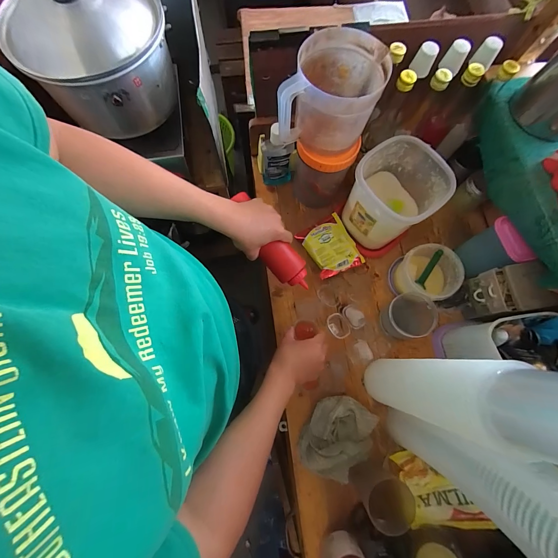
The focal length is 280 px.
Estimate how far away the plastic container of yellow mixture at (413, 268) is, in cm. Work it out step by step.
Opposite edges: (390, 271), (464, 271)
Physical size: about 16.4 cm
Size in the image = 464 - 390 = 74 px
Distance = focal length * physical size / size in the image = 280 * 16.4 / 74 = 62.1 cm
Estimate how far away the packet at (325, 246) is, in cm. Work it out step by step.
Opposite edges: (316, 225), (344, 271)
Physical size: about 12.7 cm
Size in the image = sqrt((344 - 316)^2 + (271 - 225)^2) = 54 px
Distance = focal length * physical size / size in the image = 280 * 12.7 / 54 = 65.9 cm
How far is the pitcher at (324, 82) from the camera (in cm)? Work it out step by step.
Opposite edges: (345, 27), (284, 145)
Physical size: about 22.9 cm
Size in the image = sqrt((345 - 284)^2 + (145 - 27)^2) = 133 px
Distance = focal length * physical size / size in the image = 280 * 22.9 / 133 = 48.2 cm
